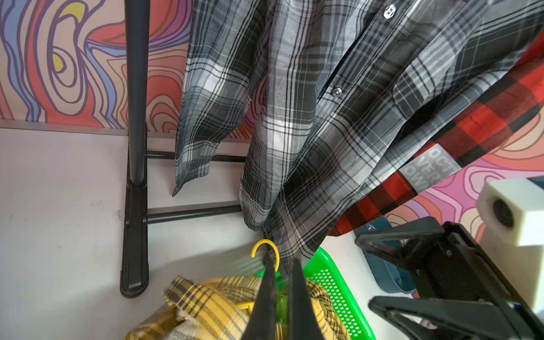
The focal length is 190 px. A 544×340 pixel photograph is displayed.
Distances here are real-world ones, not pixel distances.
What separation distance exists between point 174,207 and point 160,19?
36.8cm

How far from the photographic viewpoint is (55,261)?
0.993 ft

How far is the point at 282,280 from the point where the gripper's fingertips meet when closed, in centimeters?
34.2

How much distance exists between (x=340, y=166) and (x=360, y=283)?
18.49 inches

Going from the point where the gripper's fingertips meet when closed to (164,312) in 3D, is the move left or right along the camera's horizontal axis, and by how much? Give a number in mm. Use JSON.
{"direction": "left", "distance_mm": 149}

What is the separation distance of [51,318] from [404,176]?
59.4 centimetres

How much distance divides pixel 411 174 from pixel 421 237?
198 mm

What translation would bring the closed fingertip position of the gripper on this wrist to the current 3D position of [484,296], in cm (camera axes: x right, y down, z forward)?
(16.2, 4.3, 5.1)

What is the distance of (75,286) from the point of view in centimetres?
29.8

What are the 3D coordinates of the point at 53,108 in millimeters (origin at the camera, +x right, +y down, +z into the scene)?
(-477, -122, 413)

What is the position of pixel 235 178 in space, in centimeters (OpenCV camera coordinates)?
(-11.5, 3.1, 57.2)

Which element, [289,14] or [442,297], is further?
[289,14]

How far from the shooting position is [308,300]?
70 mm

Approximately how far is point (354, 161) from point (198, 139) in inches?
12.44

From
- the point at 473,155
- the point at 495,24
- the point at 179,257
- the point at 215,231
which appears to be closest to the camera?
the point at 495,24

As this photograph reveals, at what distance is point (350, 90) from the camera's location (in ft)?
0.875

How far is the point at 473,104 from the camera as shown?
0.913ft

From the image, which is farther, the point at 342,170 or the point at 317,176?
the point at 317,176

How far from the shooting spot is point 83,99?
1.396 feet

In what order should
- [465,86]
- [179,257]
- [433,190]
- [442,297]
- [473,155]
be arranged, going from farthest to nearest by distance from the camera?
[433,190]
[179,257]
[473,155]
[465,86]
[442,297]

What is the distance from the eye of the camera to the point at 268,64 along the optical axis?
0.236 m

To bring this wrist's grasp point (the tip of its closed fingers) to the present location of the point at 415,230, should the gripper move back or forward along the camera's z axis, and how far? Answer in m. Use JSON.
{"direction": "forward", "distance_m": 0.093}

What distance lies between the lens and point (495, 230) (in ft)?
0.519

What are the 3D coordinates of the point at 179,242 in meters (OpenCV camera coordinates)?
(-0.199, 0.149, 0.404)

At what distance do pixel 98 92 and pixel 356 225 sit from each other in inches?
25.43

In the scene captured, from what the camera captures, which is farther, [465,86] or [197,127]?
[197,127]

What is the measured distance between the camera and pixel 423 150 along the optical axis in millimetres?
324
